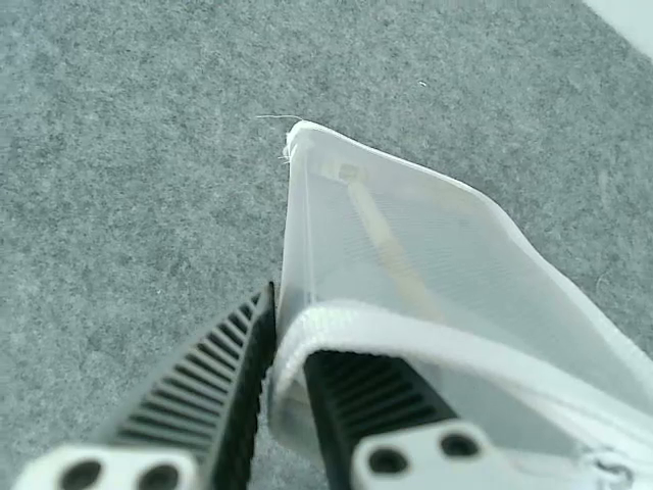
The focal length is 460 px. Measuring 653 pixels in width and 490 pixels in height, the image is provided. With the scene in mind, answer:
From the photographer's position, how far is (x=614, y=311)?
1.010 feet

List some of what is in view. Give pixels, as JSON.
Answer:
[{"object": "white mesh pouch", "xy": [408, 255]}]

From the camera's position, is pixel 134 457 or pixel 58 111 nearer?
pixel 134 457

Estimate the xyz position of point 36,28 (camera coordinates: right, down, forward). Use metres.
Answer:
(-0.166, -0.126, 0.262)

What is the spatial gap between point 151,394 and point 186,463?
0.020 metres

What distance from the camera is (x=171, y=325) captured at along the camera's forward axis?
0.795 feet

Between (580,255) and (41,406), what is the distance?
0.329 metres

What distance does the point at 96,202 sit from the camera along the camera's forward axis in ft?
0.819

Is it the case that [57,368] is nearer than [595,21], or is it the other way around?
[57,368]

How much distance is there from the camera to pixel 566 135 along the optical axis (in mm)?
324

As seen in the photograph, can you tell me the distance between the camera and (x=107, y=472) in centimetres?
6.9

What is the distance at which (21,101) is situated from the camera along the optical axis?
0.831 feet

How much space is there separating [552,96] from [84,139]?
0.306 metres

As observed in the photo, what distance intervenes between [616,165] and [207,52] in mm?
287

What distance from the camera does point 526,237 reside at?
0.994 ft

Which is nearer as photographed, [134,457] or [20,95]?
[134,457]

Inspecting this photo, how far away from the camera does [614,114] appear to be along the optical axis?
0.335 metres

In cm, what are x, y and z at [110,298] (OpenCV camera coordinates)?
(-11.3, 2.5, 24.2)
